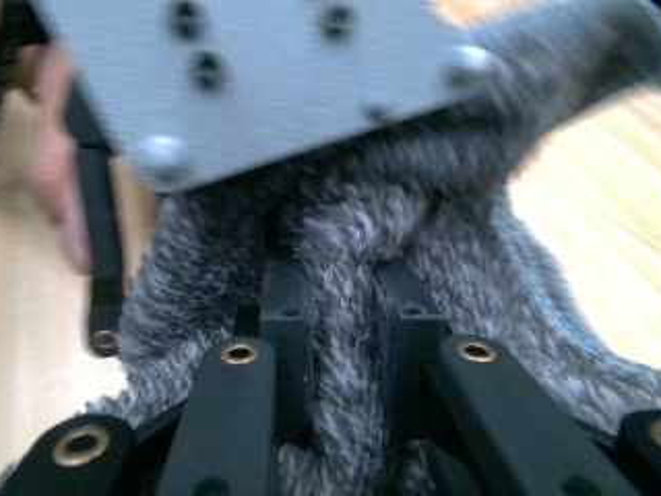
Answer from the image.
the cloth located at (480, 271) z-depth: 105 millimetres
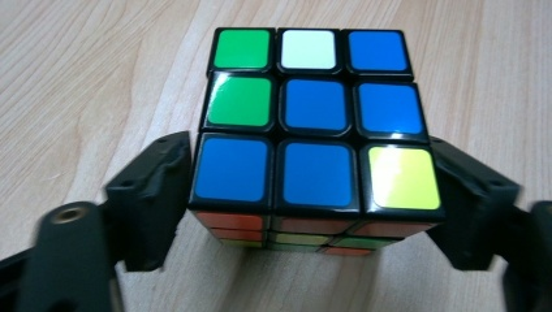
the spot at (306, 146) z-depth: 70 millimetres
